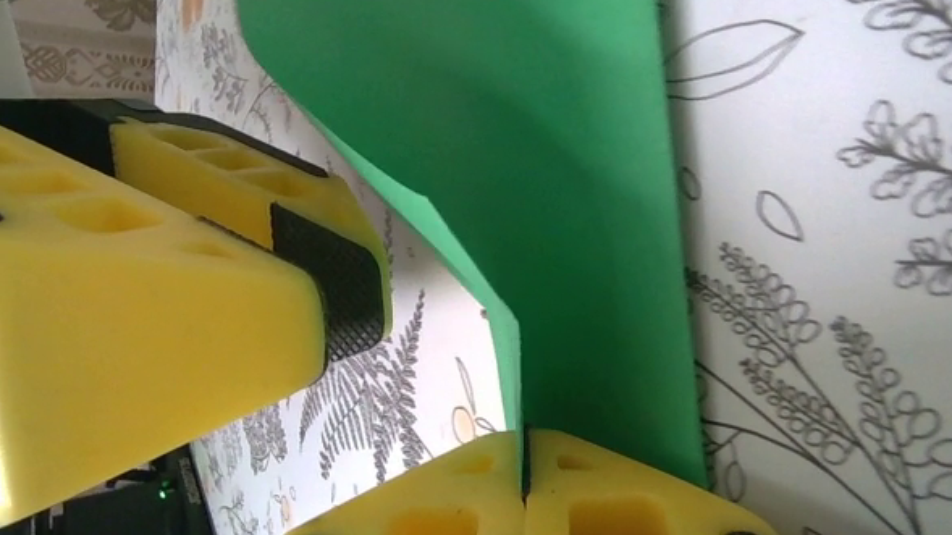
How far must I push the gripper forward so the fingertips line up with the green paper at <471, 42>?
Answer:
4.5 centimetres
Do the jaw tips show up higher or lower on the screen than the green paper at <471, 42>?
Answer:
lower
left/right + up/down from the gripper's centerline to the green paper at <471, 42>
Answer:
0.9 centimetres left and 5.3 centimetres up
